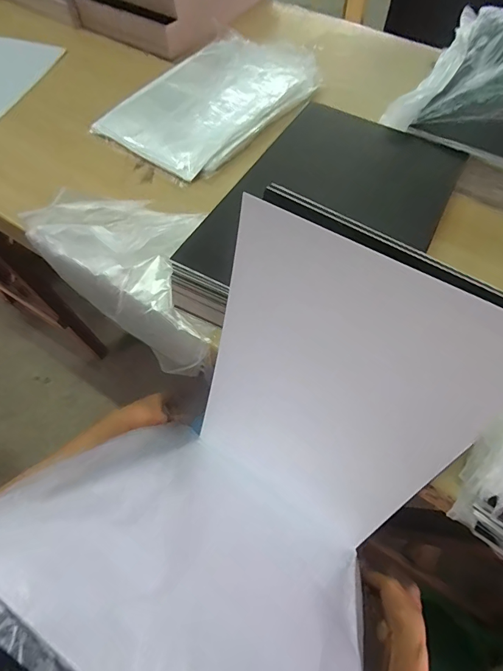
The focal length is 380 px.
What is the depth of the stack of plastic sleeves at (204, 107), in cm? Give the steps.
Edges: (91, 132), (315, 59)
Physical span ≈ 41.1 cm
Span in the image = sqrt((315 - 91)^2 + (132 - 59)^2) = 236 px
Distance from the camera = focal length * physical span / span in the image = 380 * 41.1 / 236 = 66.2 cm
